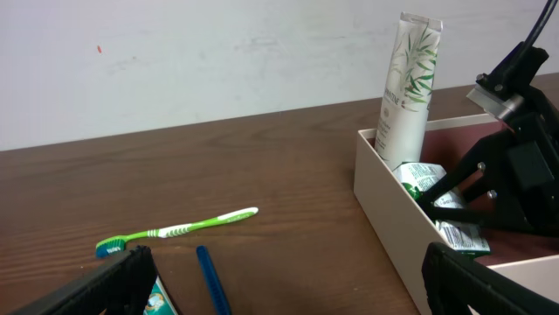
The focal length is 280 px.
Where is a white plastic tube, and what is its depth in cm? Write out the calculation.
Pixel: (404, 109)
Endpoints: (394, 168), (420, 17)
Span in the image = sqrt((420 - 394)^2 + (168 - 17)^2) = 153 px
Actual span: about 13.7 cm
Depth = focal length * actual span / span in the image = 280 * 13.7 / 153 = 25.1 cm
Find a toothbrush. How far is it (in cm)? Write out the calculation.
Pixel: (111, 245)
Endpoints: (96, 250), (253, 207)
Span in the image = sqrt((253 - 96)^2 + (250 - 207)^2) = 163 px
Actual span: about 18.0 cm
Depth = focal length * actual span / span in the image = 280 * 18.0 / 163 = 30.9 cm
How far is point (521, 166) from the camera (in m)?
0.175
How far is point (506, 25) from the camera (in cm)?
61.1
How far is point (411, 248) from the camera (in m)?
0.231
